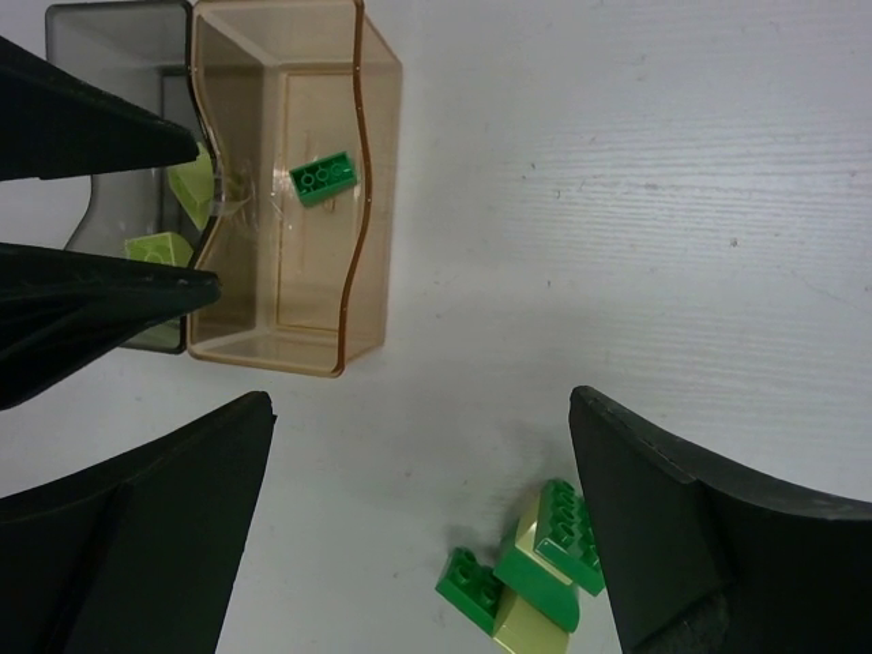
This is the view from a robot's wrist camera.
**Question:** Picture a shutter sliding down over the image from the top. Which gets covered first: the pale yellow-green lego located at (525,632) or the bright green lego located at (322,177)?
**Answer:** The bright green lego.

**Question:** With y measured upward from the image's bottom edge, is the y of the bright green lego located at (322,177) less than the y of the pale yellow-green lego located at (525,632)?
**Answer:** No.

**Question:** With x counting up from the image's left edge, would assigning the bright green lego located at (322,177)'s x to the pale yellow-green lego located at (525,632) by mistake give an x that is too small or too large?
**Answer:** Too small.

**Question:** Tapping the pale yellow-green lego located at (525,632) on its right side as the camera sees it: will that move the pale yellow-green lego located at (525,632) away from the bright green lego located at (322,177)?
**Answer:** No.

